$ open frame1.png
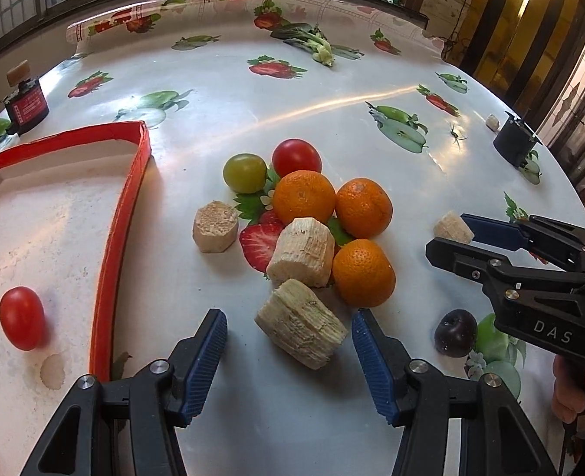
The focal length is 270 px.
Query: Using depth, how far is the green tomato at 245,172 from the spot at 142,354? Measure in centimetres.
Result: ~11.8 cm
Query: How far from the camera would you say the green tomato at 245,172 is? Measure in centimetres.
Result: The green tomato at 245,172 sits about 15.8 cm away.
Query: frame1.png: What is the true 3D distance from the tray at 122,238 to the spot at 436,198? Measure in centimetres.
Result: The distance is about 23.3 cm.
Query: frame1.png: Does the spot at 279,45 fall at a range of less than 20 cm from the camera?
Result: No
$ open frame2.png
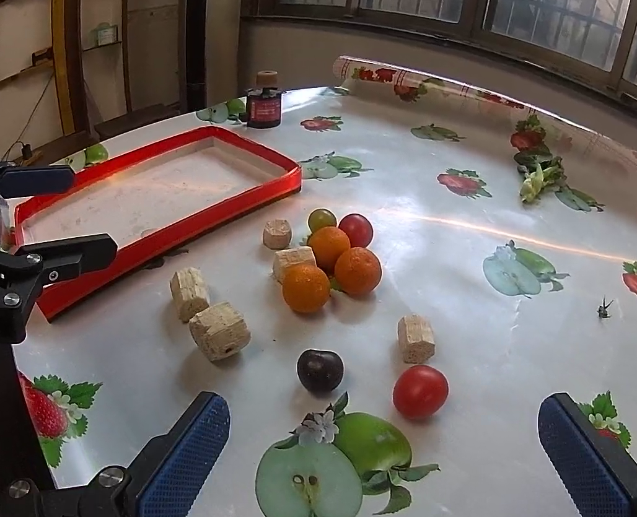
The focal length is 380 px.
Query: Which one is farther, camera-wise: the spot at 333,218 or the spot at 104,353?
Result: The spot at 333,218 is more distant.
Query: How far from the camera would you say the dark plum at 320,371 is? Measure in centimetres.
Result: 21.7 cm, roughly.
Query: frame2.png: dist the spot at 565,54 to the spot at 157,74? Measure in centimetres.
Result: I'd say 217.3 cm.
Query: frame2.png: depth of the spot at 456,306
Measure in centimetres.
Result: Its depth is about 29.0 cm.
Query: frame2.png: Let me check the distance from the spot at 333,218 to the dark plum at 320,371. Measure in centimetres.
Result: Around 16.7 cm, point to point.
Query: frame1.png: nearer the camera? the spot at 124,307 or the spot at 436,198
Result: The nearer one is the spot at 124,307.
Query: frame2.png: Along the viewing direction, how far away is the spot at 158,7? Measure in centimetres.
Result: I'd estimate 181.3 cm.
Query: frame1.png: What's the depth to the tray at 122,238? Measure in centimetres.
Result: Roughly 12.4 cm.
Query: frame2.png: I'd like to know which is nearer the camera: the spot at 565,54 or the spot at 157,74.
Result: The spot at 565,54.
